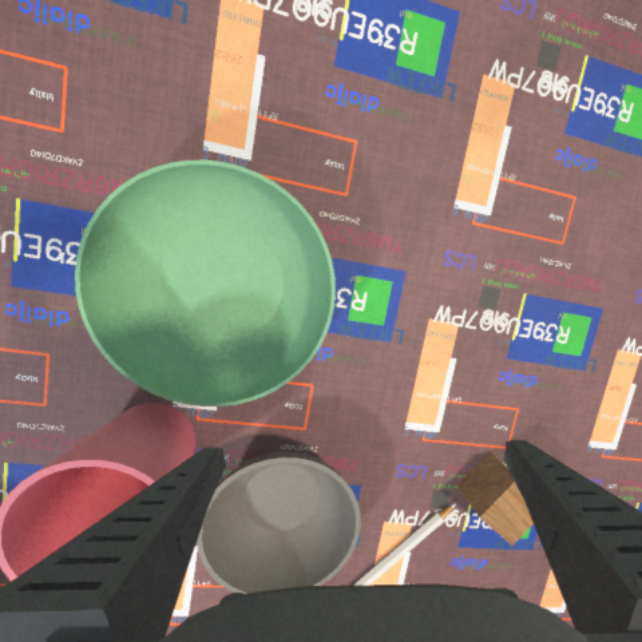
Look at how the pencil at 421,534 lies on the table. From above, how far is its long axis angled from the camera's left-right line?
approximately 40 deg
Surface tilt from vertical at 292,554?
approximately 38 deg
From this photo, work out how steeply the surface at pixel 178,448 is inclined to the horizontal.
approximately 83 deg
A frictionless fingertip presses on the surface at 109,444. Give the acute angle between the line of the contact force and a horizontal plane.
approximately 7 deg
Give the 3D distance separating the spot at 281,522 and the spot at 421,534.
approximately 0.103 m
